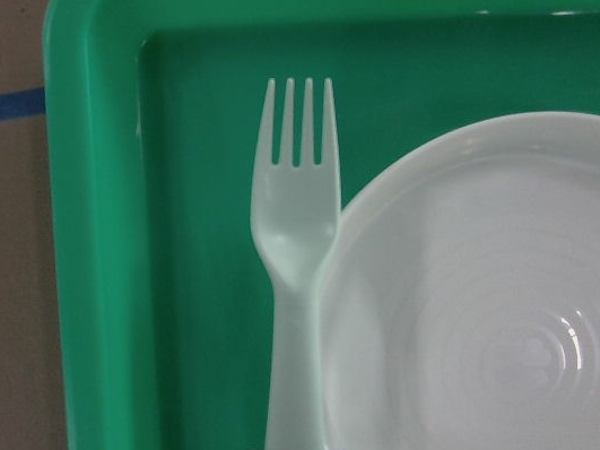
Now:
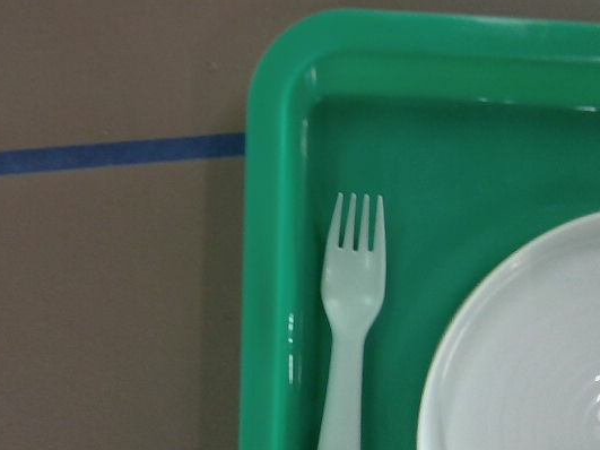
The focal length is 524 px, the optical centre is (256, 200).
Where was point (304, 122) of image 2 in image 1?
[135, 63]
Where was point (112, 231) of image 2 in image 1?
out of view
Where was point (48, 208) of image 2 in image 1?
out of view
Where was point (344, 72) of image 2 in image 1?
[164, 0]
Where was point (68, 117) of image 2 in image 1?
out of view
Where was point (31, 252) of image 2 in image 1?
out of view
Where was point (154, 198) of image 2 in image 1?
out of view
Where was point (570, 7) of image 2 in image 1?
out of view
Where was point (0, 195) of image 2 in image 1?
out of view
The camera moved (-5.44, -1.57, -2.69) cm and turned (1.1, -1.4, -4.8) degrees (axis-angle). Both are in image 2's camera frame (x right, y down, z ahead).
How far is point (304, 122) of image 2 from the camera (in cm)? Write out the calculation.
Same point in image 1: (135, 63)
Lens distortion: small
With the camera's turn undone = (135, 63) rotated by (-1.1, 1.4, 4.8) degrees = (160, 65)
Shift in x = 160 - 304 = -144 px
Pixels from centre = 160 - 256 = -96 px
Depth = (focal length * move right - pixels from centre * move ahead) / shift = (524 * (-5.44) - (-96) * (-2.69)) / (-144) = (-2850.56 - 258.24) / (-144) = -3108.8 / (-144) = 21.6 cm
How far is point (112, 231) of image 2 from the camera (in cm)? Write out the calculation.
Same point in image 1: out of view, so can't triangulate
Estimated depth ≈ 22.5 cm
